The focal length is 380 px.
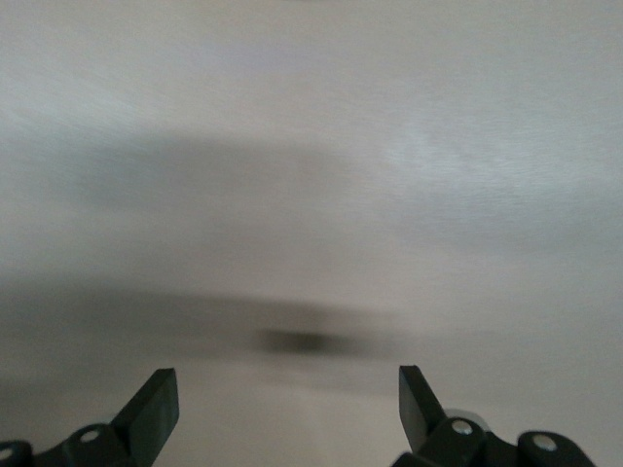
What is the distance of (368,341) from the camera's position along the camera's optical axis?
7.85 inches

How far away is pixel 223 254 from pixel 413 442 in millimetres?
119

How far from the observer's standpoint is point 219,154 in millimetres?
184

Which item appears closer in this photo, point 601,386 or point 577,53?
point 577,53

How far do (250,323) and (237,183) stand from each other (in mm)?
73

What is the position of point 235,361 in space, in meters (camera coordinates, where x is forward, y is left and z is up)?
(0.201, 0.042, -0.068)

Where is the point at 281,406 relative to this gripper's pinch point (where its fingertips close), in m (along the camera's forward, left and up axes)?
(0.042, 0.007, -0.034)

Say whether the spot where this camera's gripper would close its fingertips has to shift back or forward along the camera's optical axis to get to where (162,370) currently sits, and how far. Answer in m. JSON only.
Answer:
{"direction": "back", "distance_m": 0.020}

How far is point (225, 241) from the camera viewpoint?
7.51 inches

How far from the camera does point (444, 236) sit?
191mm

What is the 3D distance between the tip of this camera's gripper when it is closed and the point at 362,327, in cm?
5.1

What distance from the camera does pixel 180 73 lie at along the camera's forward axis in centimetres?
17.8

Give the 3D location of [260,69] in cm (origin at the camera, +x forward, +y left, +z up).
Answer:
(17.7, 2.5, 7.8)

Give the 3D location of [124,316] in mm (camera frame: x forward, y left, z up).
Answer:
(197, 100, -43)

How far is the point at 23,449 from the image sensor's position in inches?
3.85

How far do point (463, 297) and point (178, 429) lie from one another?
0.171m

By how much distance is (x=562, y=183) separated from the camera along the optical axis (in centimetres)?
18.6

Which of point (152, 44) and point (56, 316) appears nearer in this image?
point (152, 44)

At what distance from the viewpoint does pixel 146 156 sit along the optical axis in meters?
0.184

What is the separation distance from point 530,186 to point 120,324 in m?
0.222

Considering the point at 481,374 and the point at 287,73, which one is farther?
the point at 481,374

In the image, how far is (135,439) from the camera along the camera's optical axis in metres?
0.115

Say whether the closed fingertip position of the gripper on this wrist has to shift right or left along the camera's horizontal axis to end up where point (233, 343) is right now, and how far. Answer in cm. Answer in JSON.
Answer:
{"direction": "left", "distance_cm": 3.2}

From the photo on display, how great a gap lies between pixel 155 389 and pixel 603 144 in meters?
0.227

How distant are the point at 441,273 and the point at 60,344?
0.673 ft
